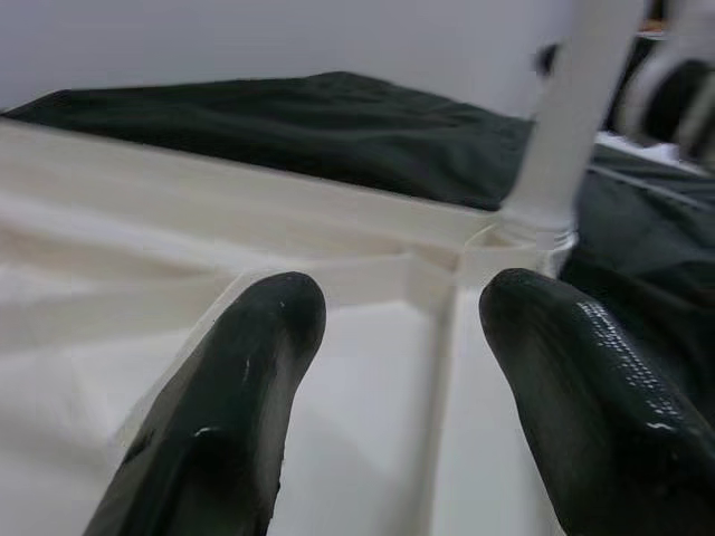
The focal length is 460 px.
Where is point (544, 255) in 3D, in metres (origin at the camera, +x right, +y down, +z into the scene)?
(0.103, -0.007, 0.254)

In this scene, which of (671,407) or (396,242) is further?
(396,242)

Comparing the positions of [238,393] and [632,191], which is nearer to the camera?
[238,393]

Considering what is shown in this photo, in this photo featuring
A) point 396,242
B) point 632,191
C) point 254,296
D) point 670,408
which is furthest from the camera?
point 632,191

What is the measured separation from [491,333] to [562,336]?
0.025 m

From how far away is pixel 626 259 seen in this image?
0.377m

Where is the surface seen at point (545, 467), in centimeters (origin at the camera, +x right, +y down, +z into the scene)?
(3.0, 3.2, 7.3)

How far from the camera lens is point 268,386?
0.208 feet

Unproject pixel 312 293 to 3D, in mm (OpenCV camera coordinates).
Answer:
(-10, 5, 92)

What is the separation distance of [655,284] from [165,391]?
0.387 m

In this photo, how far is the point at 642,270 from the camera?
0.365 m

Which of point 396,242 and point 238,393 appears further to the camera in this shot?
point 396,242

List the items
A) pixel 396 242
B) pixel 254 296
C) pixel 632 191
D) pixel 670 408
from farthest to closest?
pixel 632 191, pixel 396 242, pixel 254 296, pixel 670 408

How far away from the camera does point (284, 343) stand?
0.074 m

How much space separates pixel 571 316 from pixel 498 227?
0.202 m

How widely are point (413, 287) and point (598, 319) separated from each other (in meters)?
0.185

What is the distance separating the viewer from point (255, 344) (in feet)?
0.216

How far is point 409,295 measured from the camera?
0.254 m

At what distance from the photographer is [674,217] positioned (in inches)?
17.97

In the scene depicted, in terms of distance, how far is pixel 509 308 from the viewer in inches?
3.31

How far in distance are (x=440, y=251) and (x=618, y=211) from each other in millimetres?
290

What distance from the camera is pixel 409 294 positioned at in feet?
0.834
